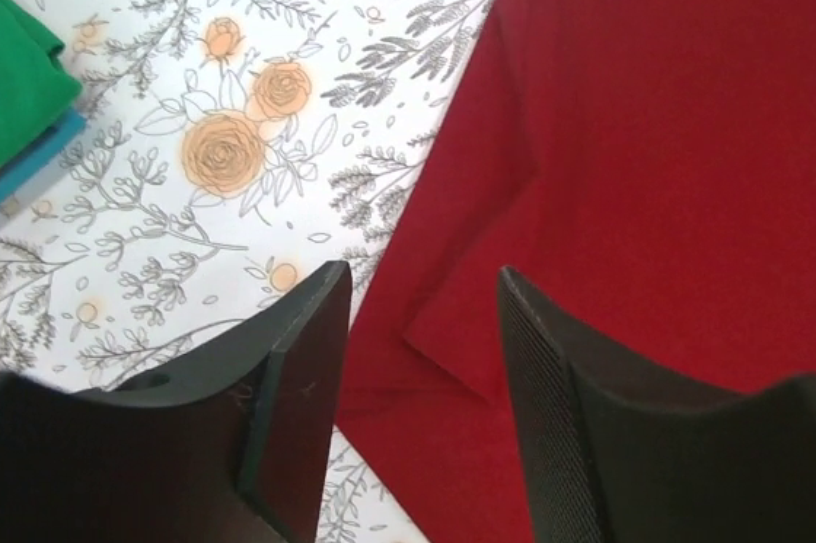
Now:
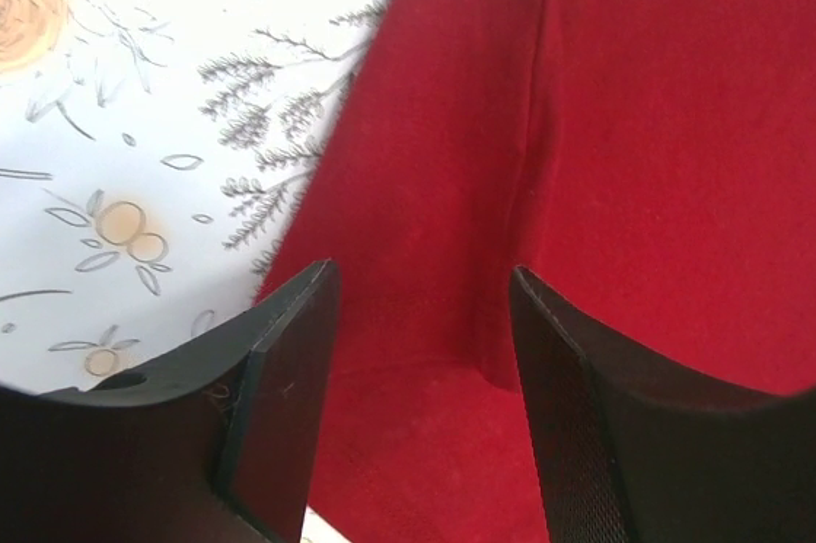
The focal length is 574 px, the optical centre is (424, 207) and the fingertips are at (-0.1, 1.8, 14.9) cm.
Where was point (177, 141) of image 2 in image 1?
[316, 225]
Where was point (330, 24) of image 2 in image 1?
[408, 145]
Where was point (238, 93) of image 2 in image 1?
[352, 193]
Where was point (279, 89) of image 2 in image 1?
[377, 189]
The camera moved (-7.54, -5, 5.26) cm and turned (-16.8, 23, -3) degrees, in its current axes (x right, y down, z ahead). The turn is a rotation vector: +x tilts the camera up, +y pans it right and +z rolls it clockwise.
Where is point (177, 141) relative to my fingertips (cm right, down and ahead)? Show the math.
In image 1: (316, 225)
Lens distortion: small
With the camera's turn undone = (316, 225) rotated by (16.8, -23, 3) degrees = (33, 24)
Shift in x = 33 - 177 = -144 px
Pixels from centre = 33 - 424 = -391 px
Depth = (focal length * move right - pixels from centre * move ahead) / shift = (574 * (-7.54) - (-391) * 5.26) / (-144) = (-4327.96 - (-2056.66)) / (-144) = -2271.3 / (-144) = 15.8 cm
Right of the camera = (x - centre x) * depth / focal length = (177 - 424) * 15.8 / 574 = -6.8 cm
Down from the camera = (y - centre y) * depth / focal length = (141 - 207) * 15.8 / 574 = -1.8 cm
From the fingertips = (right, down, depth) - fingertips = (-6.8, -1.8, 15.8) - (-0.1, 1.8, 14.9) = (-6.7, -3.6, 0.9) cm
Between the fingers? no
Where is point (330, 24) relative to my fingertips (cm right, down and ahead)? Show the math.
In image 1: (408, 145)
Lens distortion: small
With the camera's turn undone = (408, 145) rotated by (16.8, -23, 3) degrees = (156, -63)
Shift in x = 156 - 330 = -174 px
Pixels from centre = 156 - 424 = -268 px
Depth = (focal length * move right - pixels from centre * move ahead) / shift = (574 * (-7.54) - (-268) * 5.26) / (-174) = (-4327.96 - (-1409.68)) / (-174) = -2918.28 / (-174) = 16.8 cm
Right of the camera = (x - centre x) * depth / focal length = (330 - 424) * 16.8 / 574 = -2.8 cm
Down from the camera = (y - centre y) * depth / focal length = (24 - 207) * 16.8 / 574 = -5.4 cm
From the fingertips = (right, down, depth) - fingertips = (-2.8, -5.4, 16.8) - (-0.1, 1.8, 14.9) = (-2.7, -7.2, 1.9) cm
Between the fingers? no
